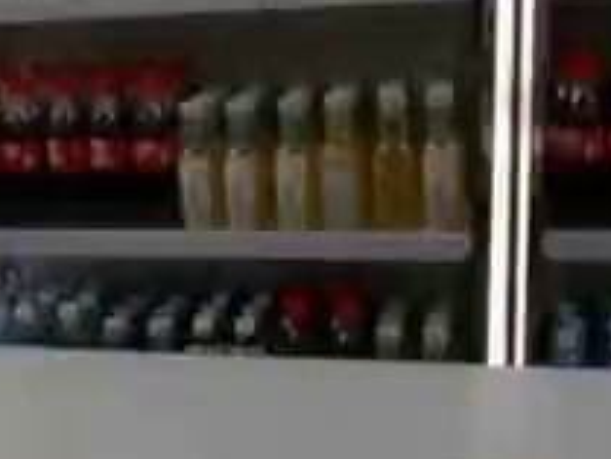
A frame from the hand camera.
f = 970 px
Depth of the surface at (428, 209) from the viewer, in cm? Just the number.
140.9
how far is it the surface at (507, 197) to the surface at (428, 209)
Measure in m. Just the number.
0.157
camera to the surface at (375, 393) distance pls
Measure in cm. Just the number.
62.4
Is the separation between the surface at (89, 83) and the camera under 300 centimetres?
Yes
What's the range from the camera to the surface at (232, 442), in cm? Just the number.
55.0
